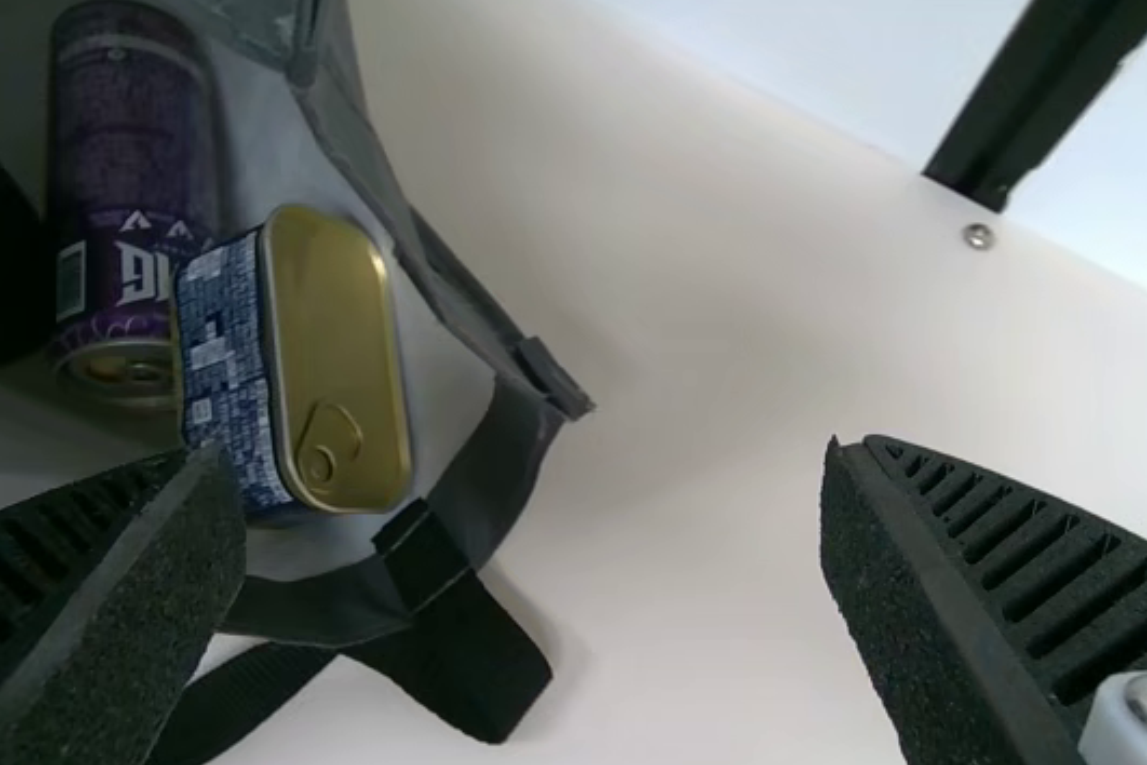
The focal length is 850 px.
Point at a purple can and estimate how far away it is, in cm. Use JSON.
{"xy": [132, 195], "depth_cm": 28.9}
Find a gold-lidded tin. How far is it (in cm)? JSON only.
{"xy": [346, 359], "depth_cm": 28.3}
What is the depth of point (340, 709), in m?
0.277
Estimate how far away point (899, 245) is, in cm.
37.7
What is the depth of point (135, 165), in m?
0.294
